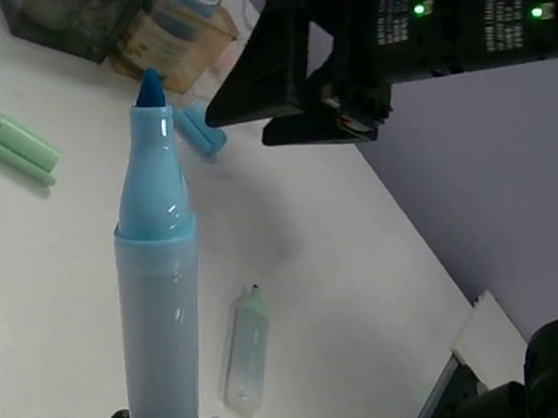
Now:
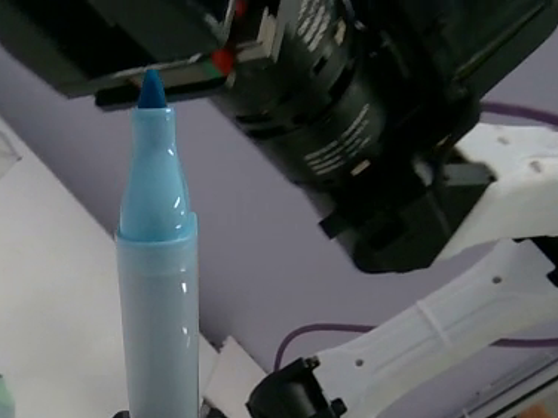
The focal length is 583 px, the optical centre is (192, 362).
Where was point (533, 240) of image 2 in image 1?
out of view
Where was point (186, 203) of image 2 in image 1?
moved
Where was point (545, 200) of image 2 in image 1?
out of view
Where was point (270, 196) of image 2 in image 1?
out of view
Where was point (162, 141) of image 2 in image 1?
moved
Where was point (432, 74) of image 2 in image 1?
out of view
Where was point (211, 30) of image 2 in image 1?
moved
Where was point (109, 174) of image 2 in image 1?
hidden
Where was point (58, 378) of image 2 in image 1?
[309, 301]
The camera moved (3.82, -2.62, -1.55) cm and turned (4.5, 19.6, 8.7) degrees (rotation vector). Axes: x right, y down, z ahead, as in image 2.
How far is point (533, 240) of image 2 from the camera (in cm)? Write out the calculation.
In image 1: out of view, so can't triangulate
Depth ≈ 43.2 cm
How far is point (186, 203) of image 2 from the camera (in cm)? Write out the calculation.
In image 1: it moved, so can't triangulate
Depth ≈ 10.1 cm
